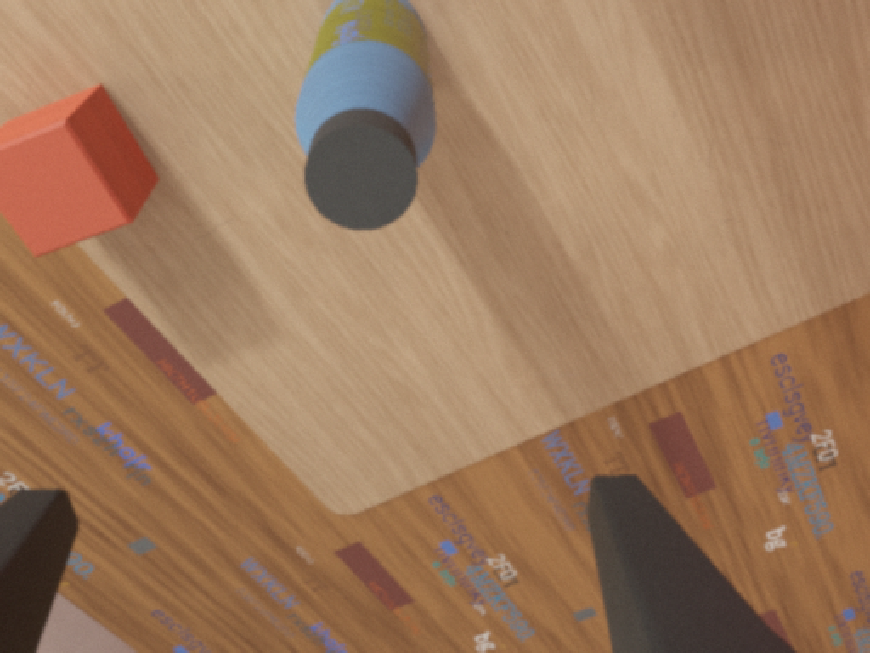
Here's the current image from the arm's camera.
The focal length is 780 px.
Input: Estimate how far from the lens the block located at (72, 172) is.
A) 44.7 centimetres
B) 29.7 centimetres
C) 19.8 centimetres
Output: B) 29.7 centimetres
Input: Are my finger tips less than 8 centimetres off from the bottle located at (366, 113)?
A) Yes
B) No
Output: B) No
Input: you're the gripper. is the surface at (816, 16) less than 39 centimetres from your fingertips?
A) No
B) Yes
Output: B) Yes
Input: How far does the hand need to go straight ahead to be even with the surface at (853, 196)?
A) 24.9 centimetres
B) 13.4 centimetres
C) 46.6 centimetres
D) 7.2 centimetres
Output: A) 24.9 centimetres
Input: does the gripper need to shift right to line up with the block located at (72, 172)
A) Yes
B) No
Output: B) No
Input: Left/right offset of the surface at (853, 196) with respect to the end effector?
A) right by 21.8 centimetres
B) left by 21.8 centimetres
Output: A) right by 21.8 centimetres
